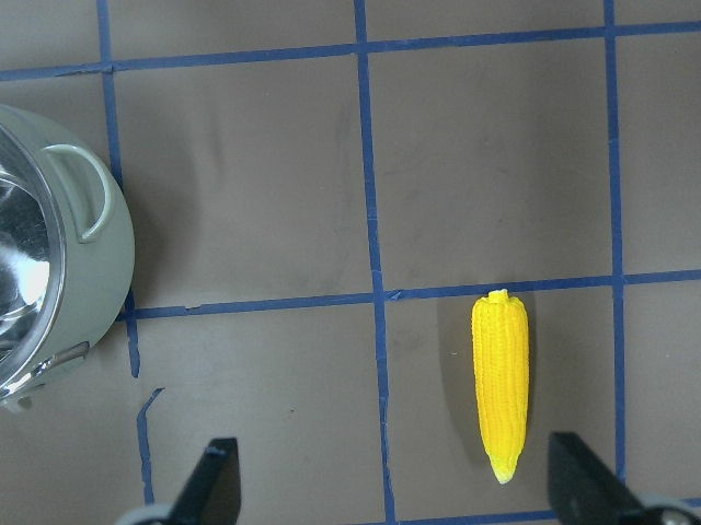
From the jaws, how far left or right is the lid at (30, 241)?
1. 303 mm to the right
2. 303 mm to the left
2
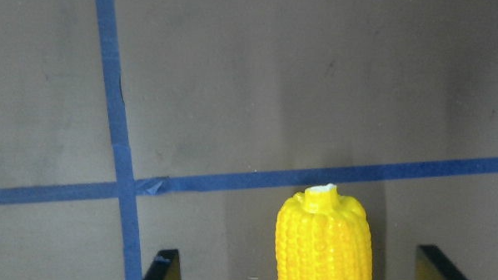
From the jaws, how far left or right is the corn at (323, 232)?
16 mm to the right
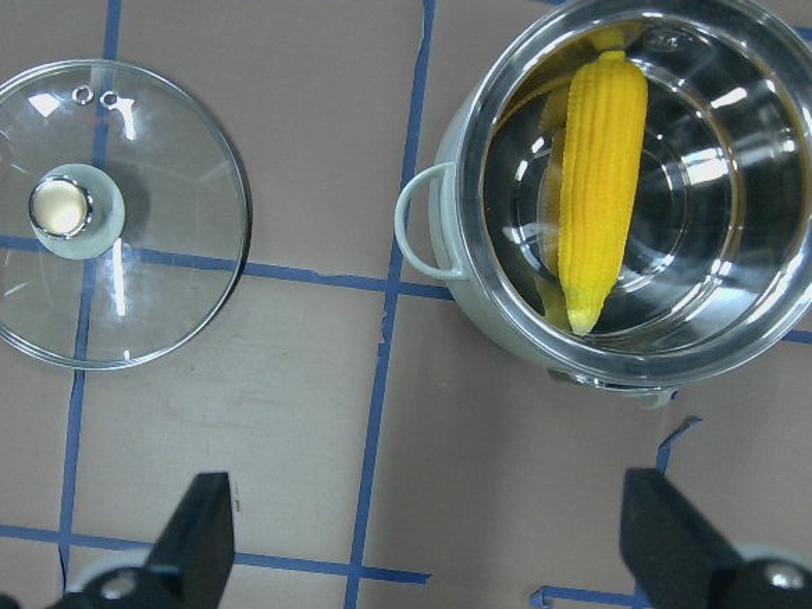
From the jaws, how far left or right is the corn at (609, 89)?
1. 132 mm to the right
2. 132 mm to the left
1
